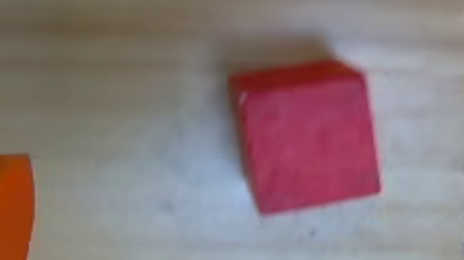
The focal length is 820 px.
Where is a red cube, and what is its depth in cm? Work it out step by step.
Pixel: (302, 116)
Opposite edges: (242, 146), (372, 124)
Size in pixels = sqrt((372 - 242)^2 + (146 - 124)^2) = 132 px
Actual size: about 4.1 cm
Depth = focal length * actual size / size in pixels = 820 * 4.1 / 132 = 25.5 cm
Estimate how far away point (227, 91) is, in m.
0.29
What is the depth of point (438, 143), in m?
0.30
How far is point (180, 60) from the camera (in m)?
0.28
